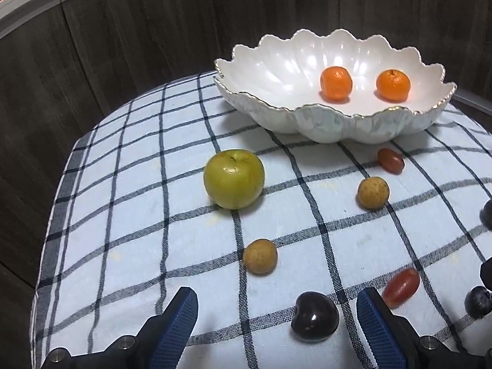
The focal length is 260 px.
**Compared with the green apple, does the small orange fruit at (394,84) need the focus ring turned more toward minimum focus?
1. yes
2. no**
2. no

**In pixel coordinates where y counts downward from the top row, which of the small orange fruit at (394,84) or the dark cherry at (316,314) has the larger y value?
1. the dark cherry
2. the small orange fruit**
1. the dark cherry

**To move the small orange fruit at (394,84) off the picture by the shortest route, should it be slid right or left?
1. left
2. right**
2. right

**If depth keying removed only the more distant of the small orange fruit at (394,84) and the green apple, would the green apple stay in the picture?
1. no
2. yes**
2. yes

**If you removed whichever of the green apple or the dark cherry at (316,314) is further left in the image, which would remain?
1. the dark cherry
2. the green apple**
1. the dark cherry

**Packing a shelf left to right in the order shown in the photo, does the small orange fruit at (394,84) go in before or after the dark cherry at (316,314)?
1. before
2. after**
2. after

